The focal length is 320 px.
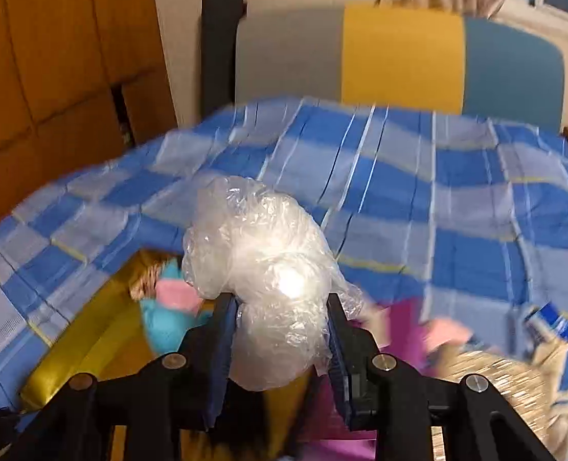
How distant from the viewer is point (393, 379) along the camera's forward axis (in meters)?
0.072

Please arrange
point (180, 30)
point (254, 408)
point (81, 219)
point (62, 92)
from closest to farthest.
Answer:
1. point (254, 408)
2. point (81, 219)
3. point (62, 92)
4. point (180, 30)

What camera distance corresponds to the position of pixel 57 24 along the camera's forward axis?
683 mm

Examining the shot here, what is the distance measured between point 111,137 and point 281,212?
1.248 metres

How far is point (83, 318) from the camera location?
0.319 metres

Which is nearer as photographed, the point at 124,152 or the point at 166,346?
the point at 166,346

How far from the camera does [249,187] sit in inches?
4.99

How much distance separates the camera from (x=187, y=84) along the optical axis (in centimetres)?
133.9

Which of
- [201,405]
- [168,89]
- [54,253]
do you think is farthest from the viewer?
[168,89]

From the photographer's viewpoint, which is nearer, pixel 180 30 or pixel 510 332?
pixel 510 332

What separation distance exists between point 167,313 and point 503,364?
297mm

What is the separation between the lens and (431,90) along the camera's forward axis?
2.562 ft

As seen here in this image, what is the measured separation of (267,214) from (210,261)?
1.08 inches

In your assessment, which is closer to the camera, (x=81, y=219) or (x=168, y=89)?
(x=81, y=219)

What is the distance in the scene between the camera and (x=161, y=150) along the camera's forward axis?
0.780 m

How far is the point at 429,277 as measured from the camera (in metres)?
0.392

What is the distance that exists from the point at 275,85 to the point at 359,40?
0.311m

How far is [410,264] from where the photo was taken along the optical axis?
406 mm

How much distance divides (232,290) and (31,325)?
1.507ft

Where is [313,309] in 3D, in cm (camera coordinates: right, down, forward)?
(1.0, 2.6, 10.2)

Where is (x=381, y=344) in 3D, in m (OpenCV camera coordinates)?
(0.056, 0.066, 0.168)

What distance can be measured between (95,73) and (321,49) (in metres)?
0.832

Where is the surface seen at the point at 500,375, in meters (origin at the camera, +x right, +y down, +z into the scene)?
(0.160, 0.108, 0.174)
